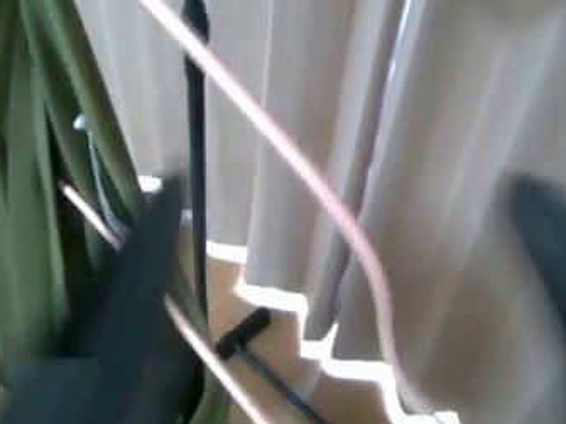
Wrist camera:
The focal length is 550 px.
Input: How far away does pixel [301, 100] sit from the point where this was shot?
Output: about 30.9 in
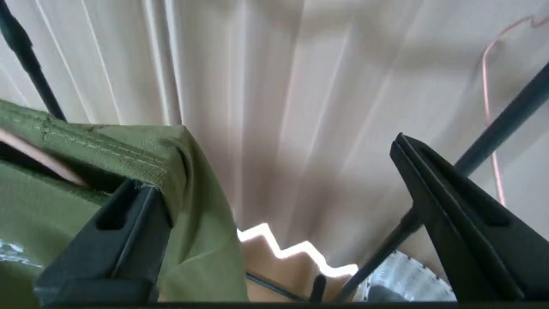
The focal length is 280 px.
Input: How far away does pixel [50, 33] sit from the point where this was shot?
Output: about 25.7 in
